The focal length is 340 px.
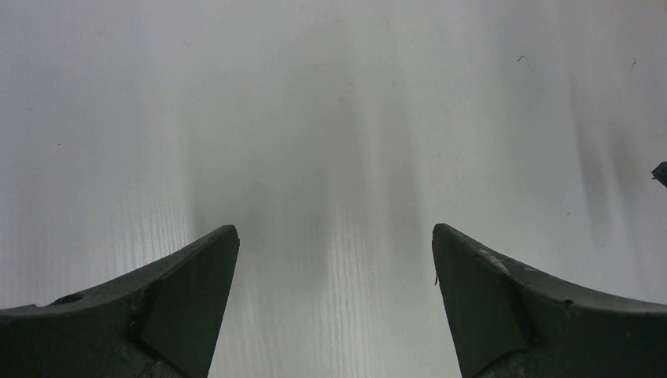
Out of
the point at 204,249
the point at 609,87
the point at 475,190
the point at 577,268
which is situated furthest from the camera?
the point at 609,87

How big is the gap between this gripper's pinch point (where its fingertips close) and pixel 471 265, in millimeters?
62

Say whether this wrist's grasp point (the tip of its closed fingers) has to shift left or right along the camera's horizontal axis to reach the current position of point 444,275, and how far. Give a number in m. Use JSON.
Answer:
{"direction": "right", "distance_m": 0.043}

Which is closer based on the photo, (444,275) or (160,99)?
(444,275)

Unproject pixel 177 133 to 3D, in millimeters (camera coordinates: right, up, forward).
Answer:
(-97, 34, 203)

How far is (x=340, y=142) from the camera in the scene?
231 mm

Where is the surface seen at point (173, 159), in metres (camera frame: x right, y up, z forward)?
(-0.098, 0.018, 0.201)

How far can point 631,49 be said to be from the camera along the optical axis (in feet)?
1.063

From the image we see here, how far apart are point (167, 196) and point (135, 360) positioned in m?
0.140

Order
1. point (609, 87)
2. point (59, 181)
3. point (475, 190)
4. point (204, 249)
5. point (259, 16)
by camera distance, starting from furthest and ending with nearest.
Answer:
point (609, 87)
point (475, 190)
point (259, 16)
point (59, 181)
point (204, 249)

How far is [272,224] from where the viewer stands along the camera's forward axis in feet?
0.699

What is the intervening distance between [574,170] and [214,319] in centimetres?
30.6

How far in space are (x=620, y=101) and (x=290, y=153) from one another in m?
0.314

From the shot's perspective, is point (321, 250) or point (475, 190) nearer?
point (321, 250)

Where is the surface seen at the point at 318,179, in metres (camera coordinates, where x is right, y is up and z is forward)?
(-0.014, 0.007, 0.224)

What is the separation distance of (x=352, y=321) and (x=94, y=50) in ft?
0.741

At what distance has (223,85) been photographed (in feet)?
0.700

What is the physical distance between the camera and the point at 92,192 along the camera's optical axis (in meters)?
0.187

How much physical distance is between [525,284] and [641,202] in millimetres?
324

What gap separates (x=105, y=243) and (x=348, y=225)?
0.465 feet

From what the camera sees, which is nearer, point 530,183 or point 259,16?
point 259,16

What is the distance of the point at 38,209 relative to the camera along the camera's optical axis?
7.05 inches

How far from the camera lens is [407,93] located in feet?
0.820

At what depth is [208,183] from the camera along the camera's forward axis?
0.205 metres

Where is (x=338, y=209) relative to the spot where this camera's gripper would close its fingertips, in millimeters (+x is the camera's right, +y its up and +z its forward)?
(2, 6, 77)

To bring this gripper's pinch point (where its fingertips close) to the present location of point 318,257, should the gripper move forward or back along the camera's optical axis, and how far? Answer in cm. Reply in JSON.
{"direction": "forward", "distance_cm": 7.0}

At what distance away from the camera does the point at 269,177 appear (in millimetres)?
216
